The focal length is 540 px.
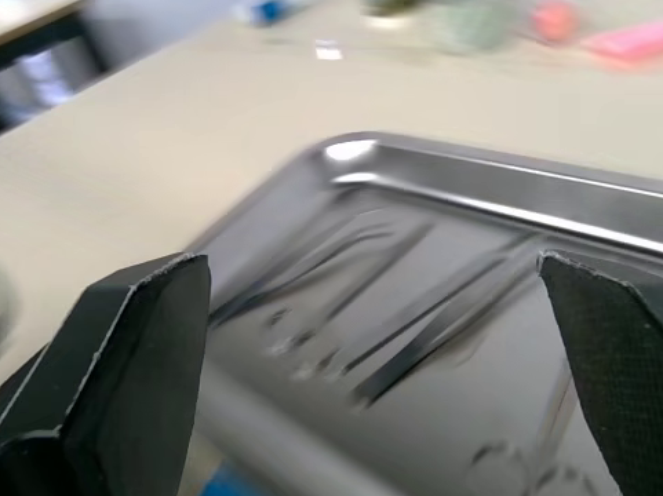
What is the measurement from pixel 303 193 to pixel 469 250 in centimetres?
10.8

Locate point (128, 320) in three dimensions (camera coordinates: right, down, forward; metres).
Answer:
(-0.025, 0.009, 0.067)

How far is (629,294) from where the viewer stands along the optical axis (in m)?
0.074

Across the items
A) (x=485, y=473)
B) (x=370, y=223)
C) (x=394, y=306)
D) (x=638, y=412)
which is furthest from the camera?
(x=370, y=223)

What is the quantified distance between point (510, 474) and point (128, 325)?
0.527 feet

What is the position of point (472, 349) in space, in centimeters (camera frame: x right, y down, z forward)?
(5.8, 4.2, 22.5)

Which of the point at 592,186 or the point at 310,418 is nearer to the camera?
the point at 310,418

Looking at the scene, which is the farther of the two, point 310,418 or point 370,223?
point 370,223

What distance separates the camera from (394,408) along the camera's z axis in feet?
0.695

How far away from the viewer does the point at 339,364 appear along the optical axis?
232mm

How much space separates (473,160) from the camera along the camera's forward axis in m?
0.300

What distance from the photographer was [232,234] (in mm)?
287

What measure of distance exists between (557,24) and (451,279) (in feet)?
1.005

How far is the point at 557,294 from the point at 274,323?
0.176 m

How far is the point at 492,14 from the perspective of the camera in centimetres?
47.2

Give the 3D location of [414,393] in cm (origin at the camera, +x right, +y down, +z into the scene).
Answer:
(3.2, 5.7, 21.5)

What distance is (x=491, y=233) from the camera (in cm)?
27.8

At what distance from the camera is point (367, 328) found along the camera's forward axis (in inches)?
9.64

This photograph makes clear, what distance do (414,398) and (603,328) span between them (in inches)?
5.56

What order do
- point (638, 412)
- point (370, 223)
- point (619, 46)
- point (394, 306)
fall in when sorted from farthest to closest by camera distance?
point (619, 46)
point (370, 223)
point (394, 306)
point (638, 412)

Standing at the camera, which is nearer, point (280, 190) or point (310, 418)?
point (310, 418)

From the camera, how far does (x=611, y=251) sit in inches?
10.08

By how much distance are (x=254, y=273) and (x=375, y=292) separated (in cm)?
7.1
